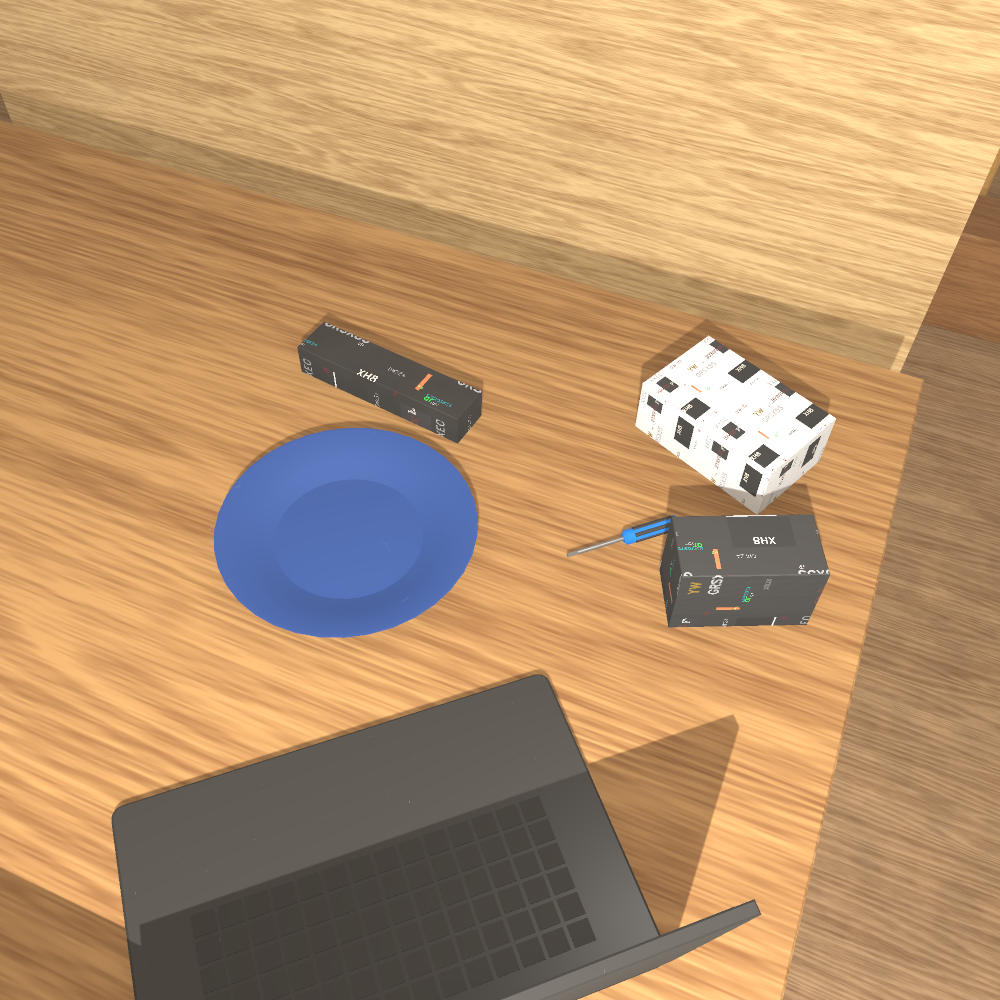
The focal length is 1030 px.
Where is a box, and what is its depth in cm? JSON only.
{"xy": [742, 570], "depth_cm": 83.4}
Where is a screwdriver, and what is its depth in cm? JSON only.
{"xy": [633, 534], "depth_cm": 93.6}
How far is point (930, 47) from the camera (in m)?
1.155
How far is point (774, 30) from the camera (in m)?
1.209
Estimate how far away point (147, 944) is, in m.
0.711
